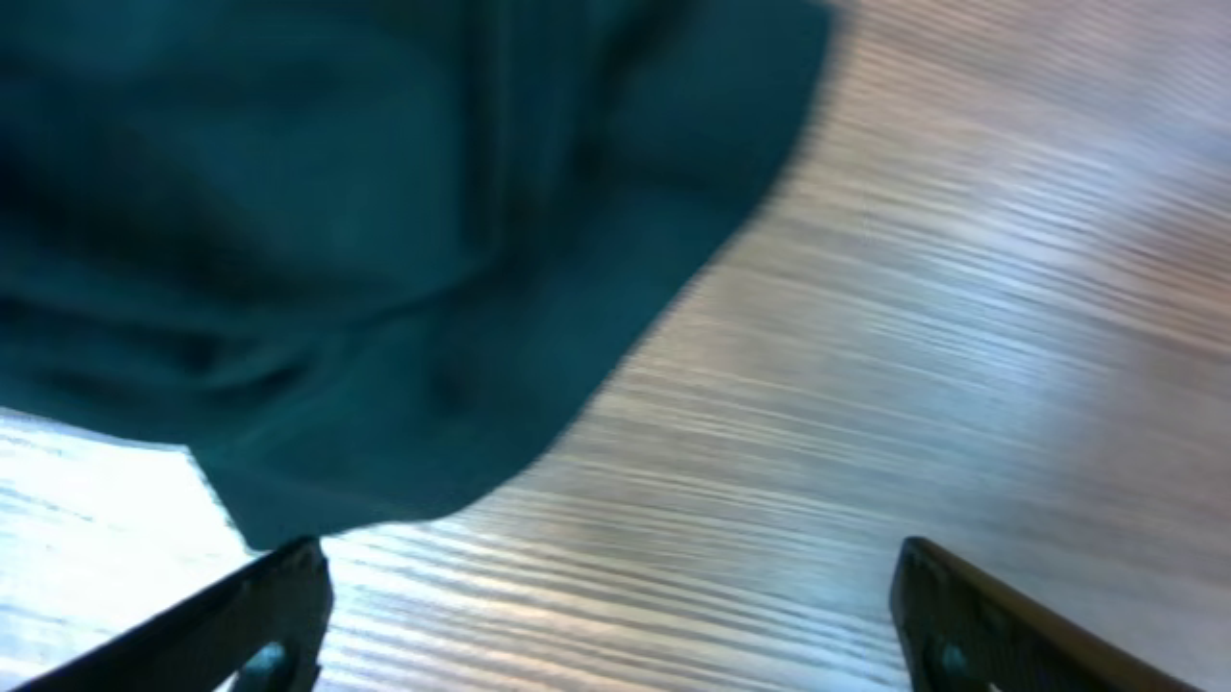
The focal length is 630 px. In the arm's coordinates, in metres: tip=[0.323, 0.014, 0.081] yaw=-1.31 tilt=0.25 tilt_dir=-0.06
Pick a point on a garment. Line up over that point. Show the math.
Garment: at (370, 204)
Spot straight below the gripper: (587, 392)
Error right in the picture ≈ -0.045 m
Error up in the picture ≈ 0.055 m
Picture right, in the arm's axes = (cos(yaw), sin(yaw)) = (cos(-1.31), sin(-1.31)) = (0.258, -0.966)
Picture up, in the arm's axes = (-sin(yaw), cos(yaw)) = (0.966, 0.258)
Move = error right * picture right + error up * picture up = -0.045 * (0.258, -0.966) + 0.055 * (0.966, 0.258) = (0.042, 0.058) m
New position = tip + move = (0.323, 0.014) + (0.042, 0.058) = (0.365, 0.072) m
Length of the move = sqrt(0.042^2 + 0.058^2) = 0.072 m
Already lined up (within 0.02 m)? 0.072 >= 0.02, so no
